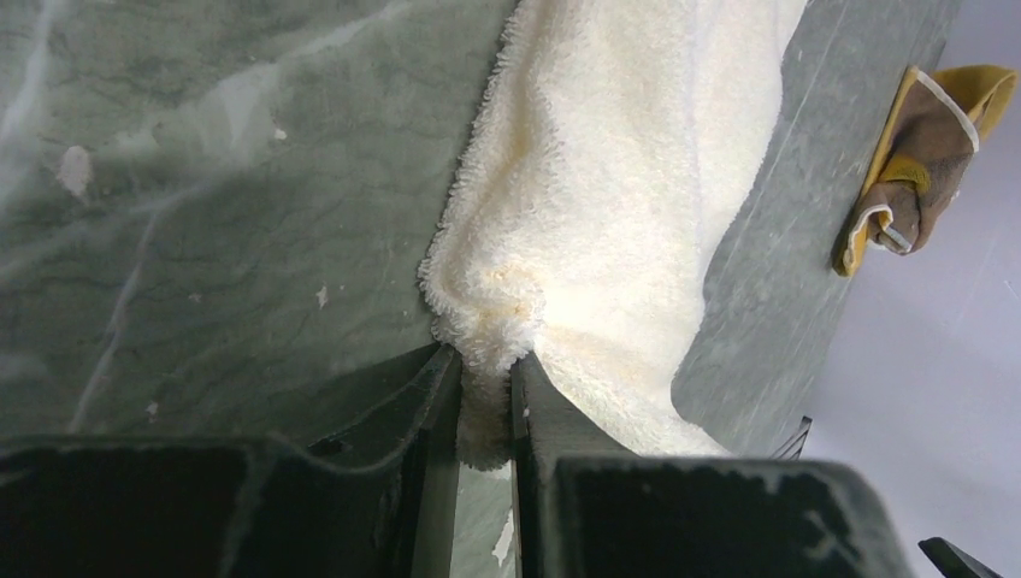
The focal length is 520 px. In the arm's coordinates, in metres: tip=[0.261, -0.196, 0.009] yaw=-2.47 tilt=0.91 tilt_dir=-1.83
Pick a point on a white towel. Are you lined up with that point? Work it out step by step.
White towel: pixel (625, 123)
Going straight down, the gripper lands at: (466, 342)
Offset right in the image ≈ 0.036 m
Offset up in the image ≈ 0.062 m
Image right, in the arm's axes = (cos(yaw), sin(yaw)) = (cos(-2.47), sin(-2.47)) = (-0.783, -0.622)
Image up, in the arm's axes = (-sin(yaw), cos(yaw)) = (0.622, -0.783)
Move = offset right * image right + offset up * image up = 0.036 * (-0.783, -0.622) + 0.062 * (0.622, -0.783) = (0.010, -0.071) m
Target = tip + move = (0.261, -0.196) + (0.010, -0.071) = (0.271, -0.267) m
Length of the move = sqrt(0.010^2 + (-0.071)^2) = 0.072 m
Lined up (within 0.02 m)? 0.072 >= 0.02, so no
